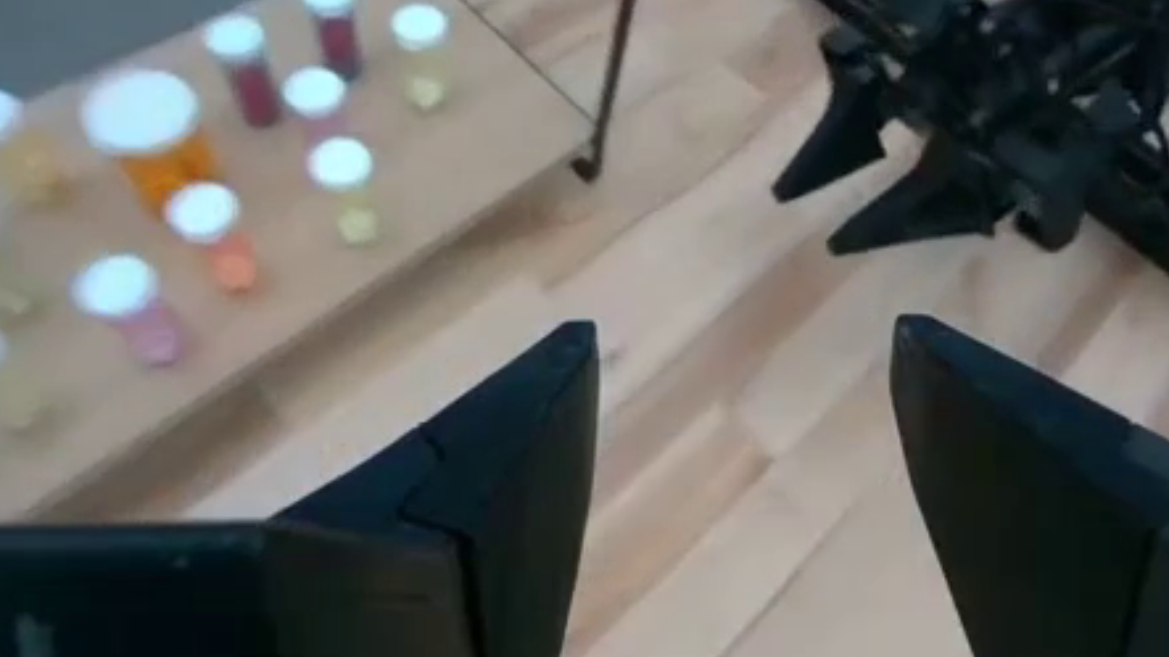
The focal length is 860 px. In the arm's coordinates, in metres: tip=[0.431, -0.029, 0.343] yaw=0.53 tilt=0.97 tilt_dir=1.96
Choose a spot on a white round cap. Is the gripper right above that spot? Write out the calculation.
White round cap: pixel (114, 288)
Going straight down, the gripper lands: below the image
Gap right in the image ≈ -0.190 m
Gap up in the image ≈ 0.122 m
Image right, in the arm's axes = (cos(yaw), sin(yaw)) = (cos(0.53), sin(0.53)) = (0.863, 0.506)
Image up, in the arm's axes = (-sin(yaw), cos(yaw)) = (-0.506, 0.863)
Move = gap right · image right + gap up · image up = -0.190 · (0.863, 0.506) + 0.122 · (-0.506, 0.863) = (-0.226, 0.009) m
New position = tip + move = (0.431, -0.029) + (-0.226, 0.009) = (0.205, -0.020) m
Length of the move = √((-0.226)² + 0.009²) = 0.226 m
Lined up (within 0.02 m)? 0.226 ≥ 0.02, so no
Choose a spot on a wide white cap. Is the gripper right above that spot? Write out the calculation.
Wide white cap: pixel (201, 212)
Going straight down, the gripper lands: below the image
Gap right in the image ≈ -0.168 m
Gap up in the image ≈ 0.162 m
Image right, in the arm's axes = (cos(yaw), sin(yaw)) = (cos(0.53), sin(0.53)) = (0.863, 0.506)
Image up, in the arm's axes = (-sin(yaw), cos(yaw)) = (-0.506, 0.863)
Move = gap right · image right + gap up · image up = -0.168 · (0.863, 0.506) + 0.162 · (-0.506, 0.863) = (-0.227, 0.055) m
New position = tip + move = (0.431, -0.029) + (-0.227, 0.055) = (0.204, 0.026) m
Length of the move = √((-0.227)² + 0.055²) = 0.234 m
Lined up (within 0.02 m)? 0.234 ≥ 0.02, so no
